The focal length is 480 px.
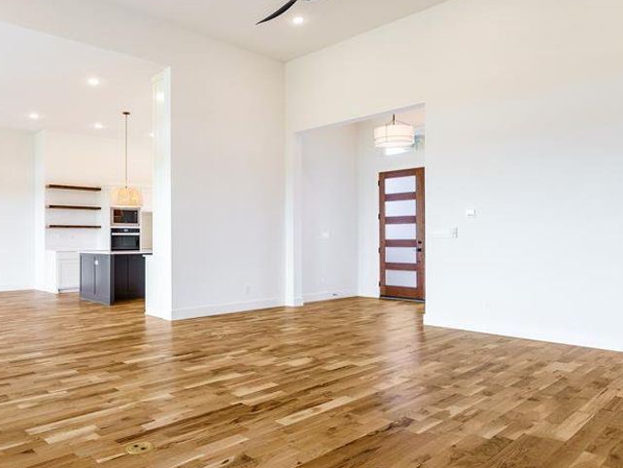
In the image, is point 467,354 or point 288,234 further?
point 288,234

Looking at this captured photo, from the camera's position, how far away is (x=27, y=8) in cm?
471

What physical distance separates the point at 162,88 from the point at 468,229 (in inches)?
168

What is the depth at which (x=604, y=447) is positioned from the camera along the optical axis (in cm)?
260

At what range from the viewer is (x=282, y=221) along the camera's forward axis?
25.1 feet

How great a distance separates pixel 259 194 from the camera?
7313 millimetres

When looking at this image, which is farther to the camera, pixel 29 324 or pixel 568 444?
pixel 29 324

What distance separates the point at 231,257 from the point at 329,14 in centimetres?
345

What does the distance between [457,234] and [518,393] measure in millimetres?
2692

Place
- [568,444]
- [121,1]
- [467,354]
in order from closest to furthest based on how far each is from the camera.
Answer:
[568,444] < [467,354] < [121,1]

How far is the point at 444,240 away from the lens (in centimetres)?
598

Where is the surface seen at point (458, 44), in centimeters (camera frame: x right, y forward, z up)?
(166, 587, 220)

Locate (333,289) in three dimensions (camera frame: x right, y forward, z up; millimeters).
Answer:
(357, 8822, -1003)

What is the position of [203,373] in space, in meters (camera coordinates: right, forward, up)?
(-0.85, 3.66, -1.09)

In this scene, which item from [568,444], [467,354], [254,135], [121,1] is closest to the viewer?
[568,444]

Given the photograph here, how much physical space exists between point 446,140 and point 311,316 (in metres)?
2.81

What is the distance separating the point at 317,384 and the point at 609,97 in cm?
391

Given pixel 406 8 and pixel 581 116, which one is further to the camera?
pixel 406 8

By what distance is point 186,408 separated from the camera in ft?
9.45

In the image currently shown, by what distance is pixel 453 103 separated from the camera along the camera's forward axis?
233 inches

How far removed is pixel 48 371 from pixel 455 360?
11.1ft

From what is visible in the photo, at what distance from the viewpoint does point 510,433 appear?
2719 millimetres

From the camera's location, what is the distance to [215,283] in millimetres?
6630
